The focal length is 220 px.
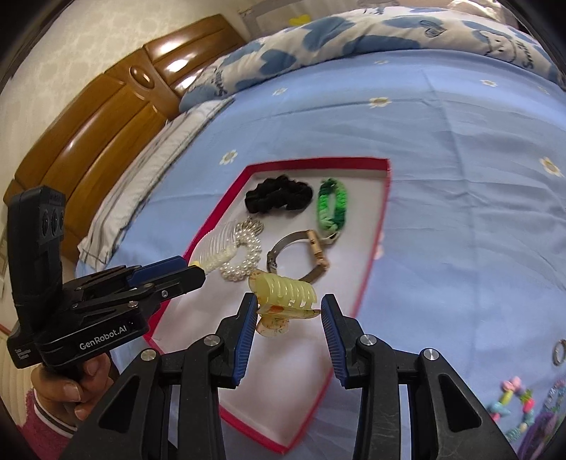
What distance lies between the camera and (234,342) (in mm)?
77

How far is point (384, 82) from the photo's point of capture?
0.356 meters

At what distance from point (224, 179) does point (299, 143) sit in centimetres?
14.9

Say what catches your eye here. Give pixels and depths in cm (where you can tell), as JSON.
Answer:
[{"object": "wooden headboard", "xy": [105, 117]}, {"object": "green braided bracelet", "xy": [330, 205]}, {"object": "black scrunchie", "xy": [279, 195], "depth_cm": 25.7}, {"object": "pearl bracelet", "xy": [250, 256]}, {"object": "ring", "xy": [558, 352]}, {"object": "colourful bead bracelet", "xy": [512, 406]}]

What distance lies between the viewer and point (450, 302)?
0.440ft

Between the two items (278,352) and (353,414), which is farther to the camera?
(278,352)

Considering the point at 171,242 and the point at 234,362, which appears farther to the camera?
the point at 171,242

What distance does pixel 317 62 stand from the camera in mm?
590

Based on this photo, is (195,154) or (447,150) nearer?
(447,150)

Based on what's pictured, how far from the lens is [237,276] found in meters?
0.227

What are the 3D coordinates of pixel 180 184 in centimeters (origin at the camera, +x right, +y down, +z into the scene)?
(-25.4, -14.0, 46.2)

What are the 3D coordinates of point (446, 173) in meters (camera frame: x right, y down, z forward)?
(0.184, -0.080, 0.194)

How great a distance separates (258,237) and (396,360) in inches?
8.42

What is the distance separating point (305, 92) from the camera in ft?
1.523

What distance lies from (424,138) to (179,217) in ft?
1.411

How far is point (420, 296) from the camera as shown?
0.149 meters

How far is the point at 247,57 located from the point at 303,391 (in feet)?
3.390

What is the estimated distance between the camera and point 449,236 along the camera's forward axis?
6.39 inches
